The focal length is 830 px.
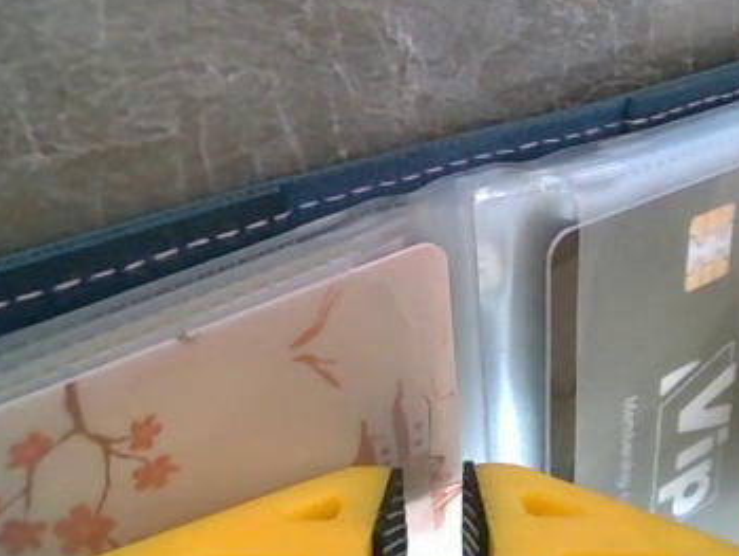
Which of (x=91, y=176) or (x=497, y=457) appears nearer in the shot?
(x=91, y=176)

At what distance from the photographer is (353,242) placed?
0.275 feet

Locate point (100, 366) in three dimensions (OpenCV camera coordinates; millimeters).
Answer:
(-23, 7, 73)

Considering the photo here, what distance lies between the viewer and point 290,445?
86 millimetres

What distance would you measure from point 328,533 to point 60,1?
5.1 cm

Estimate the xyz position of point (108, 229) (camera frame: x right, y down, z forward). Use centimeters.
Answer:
(-2.4, -0.5, 7.8)

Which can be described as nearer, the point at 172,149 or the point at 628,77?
the point at 172,149

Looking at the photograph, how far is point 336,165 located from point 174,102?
0.059 feet

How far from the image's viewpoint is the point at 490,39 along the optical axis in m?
0.090

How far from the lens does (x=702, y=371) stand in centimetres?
11.5

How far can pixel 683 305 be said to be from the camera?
0.107 meters

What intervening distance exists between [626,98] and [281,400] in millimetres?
55

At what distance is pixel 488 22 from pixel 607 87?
2.1 centimetres

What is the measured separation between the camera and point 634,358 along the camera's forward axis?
10.6 centimetres

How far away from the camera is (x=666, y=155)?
96 mm

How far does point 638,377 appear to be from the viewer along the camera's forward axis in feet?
0.353

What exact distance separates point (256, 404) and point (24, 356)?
21 millimetres

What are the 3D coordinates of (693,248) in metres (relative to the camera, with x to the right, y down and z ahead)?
(0.041, -0.004, 0.104)

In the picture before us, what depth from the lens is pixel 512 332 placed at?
0.095 metres

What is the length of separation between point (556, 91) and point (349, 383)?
42 millimetres
